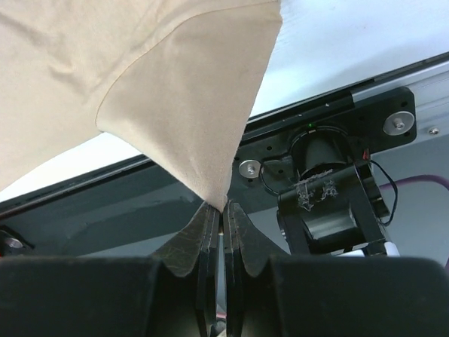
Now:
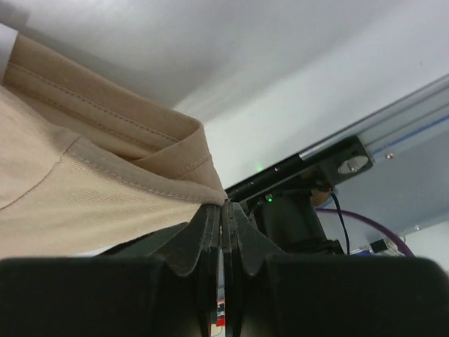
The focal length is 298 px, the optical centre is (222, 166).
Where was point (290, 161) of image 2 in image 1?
[342, 100]
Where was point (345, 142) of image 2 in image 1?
[397, 90]
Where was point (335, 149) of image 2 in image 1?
[388, 95]
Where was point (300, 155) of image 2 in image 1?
[352, 94]
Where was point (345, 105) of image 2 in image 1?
[409, 36]
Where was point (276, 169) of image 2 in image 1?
[327, 104]
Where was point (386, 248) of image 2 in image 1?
hidden
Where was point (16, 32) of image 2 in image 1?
out of view
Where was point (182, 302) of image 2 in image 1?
on the gripper
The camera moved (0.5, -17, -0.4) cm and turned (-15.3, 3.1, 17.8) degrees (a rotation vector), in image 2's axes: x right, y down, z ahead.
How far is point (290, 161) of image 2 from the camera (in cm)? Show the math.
Same point in image 1: (342, 100)
Lens distortion: small
With the camera's turn undone = (342, 100) rotated by (15.3, -3.1, -17.8) degrees = (296, -24)
Parallax in y = -24 - 161 = -185 px
Pixels from centre = -24 - 166 = -190 px
Depth = (focal length × move down - pixels from centre × move ahead) / parallax = (298 × (-17) - (-190) × (-0.4)) / (-185) = (-5066 - 76) / (-185) = -5142 / (-185) = 27.8 cm
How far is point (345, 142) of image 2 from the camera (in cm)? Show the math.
Same point in image 1: (397, 90)
Lens distortion: small
With the camera's turn undone = (397, 90) rotated by (15.3, -3.1, -17.8) degrees = (351, -54)
Parallax in y = -54 - 142 = -196 px
Pixels from centre = -54 - 166 = -220 px
Depth = (focal length × move down - pixels from centre × move ahead) / parallax = (298 × (-17) - (-220) × (-0.4)) / (-196) = (-5066 - 88) / (-196) = -5154 / (-196) = 26.3 cm
